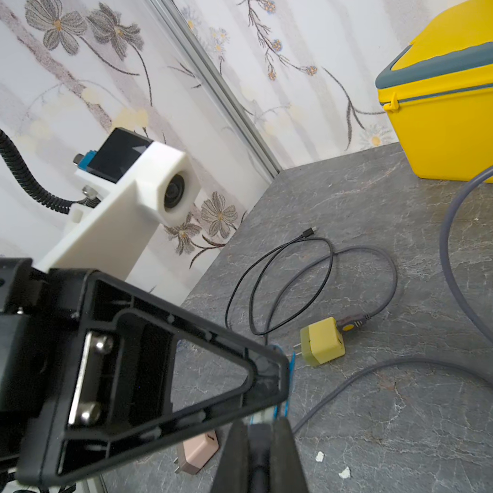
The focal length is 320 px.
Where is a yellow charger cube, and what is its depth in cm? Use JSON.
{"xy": [319, 336], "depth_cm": 37.1}
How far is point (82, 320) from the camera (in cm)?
11.2
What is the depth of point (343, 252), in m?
0.482
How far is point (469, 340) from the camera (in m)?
0.294
